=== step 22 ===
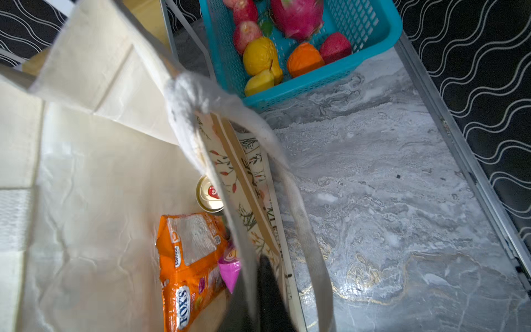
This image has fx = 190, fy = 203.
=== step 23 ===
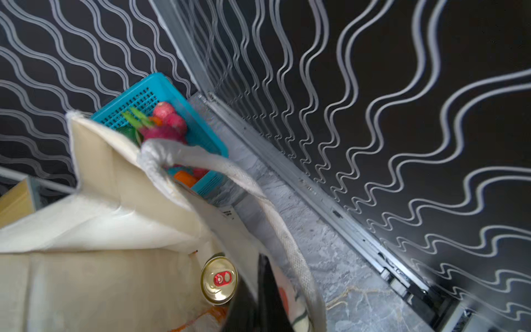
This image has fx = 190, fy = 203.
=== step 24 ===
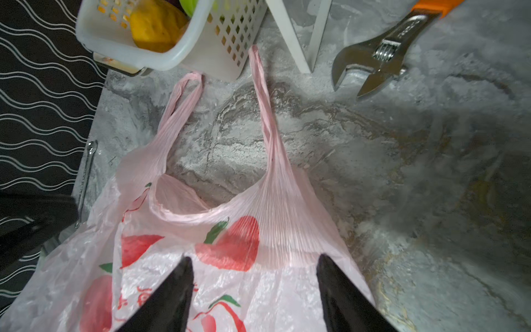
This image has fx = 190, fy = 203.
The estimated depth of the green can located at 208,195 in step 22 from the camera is 261 millimetres.
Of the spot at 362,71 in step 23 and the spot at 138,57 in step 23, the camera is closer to the spot at 362,71 in step 23.
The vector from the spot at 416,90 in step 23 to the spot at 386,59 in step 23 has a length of 28 millimetres.
